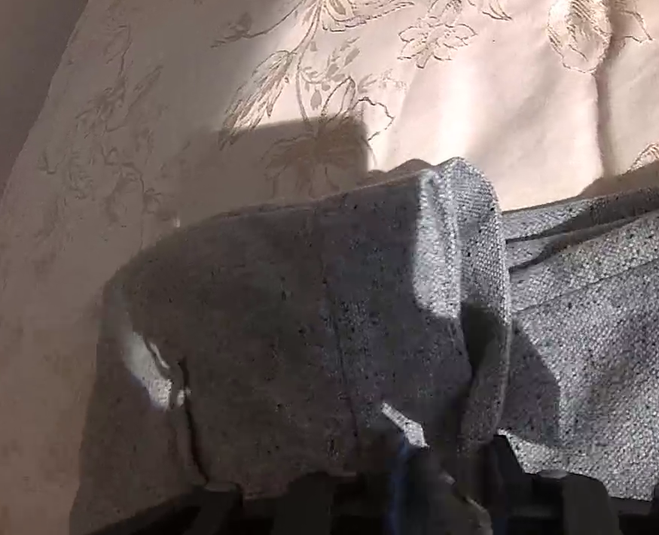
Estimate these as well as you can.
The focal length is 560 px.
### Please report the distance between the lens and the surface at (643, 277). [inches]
5.4

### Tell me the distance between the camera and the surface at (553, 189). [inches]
6.9

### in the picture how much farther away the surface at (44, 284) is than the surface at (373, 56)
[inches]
8.7

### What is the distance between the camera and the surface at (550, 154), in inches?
7.1

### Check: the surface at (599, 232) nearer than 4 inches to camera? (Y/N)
N

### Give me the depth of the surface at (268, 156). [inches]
11.2

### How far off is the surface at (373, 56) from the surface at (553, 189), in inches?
4.9

